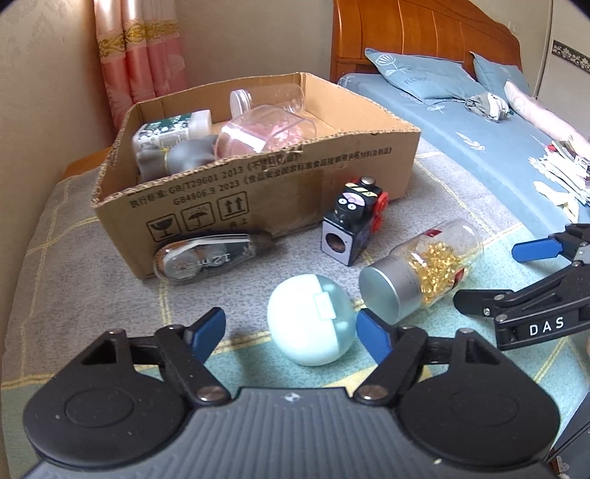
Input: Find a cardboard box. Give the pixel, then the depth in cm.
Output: [258, 195], 17.9 cm
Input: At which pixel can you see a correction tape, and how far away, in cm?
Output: [210, 258], 18.1 cm
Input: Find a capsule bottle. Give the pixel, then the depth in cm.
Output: [424, 269], 15.0 cm
